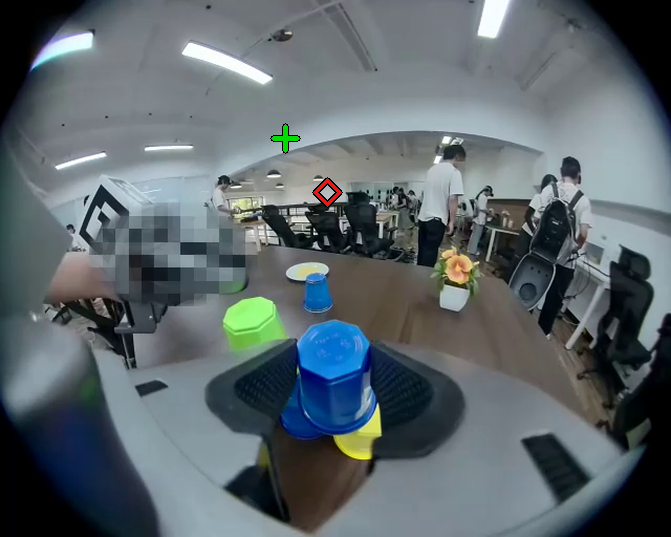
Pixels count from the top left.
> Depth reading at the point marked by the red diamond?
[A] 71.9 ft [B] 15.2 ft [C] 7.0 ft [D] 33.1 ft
B
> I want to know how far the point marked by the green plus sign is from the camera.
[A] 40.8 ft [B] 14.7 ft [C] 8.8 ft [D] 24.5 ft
C
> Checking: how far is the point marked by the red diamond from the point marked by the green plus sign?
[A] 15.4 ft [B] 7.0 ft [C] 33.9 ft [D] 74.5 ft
B
